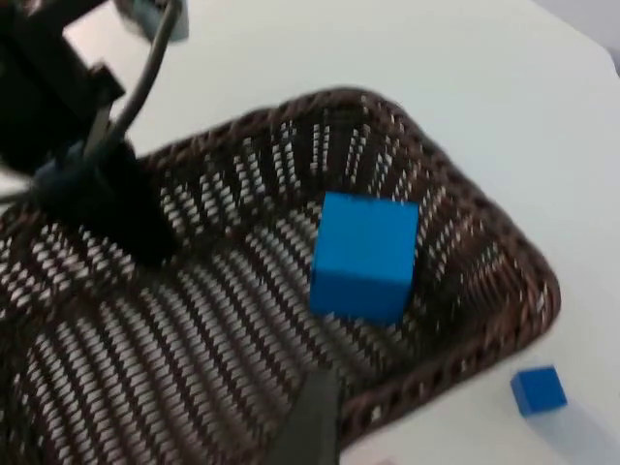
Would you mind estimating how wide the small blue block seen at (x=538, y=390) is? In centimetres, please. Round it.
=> That'd be about 3 cm.
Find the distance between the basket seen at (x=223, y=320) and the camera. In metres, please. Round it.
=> Its depth is about 0.44 m.
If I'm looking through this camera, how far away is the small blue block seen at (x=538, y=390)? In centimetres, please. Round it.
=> The small blue block seen at (x=538, y=390) sits about 43 cm away.
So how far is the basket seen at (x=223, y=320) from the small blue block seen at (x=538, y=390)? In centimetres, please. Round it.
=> I get 24 cm.
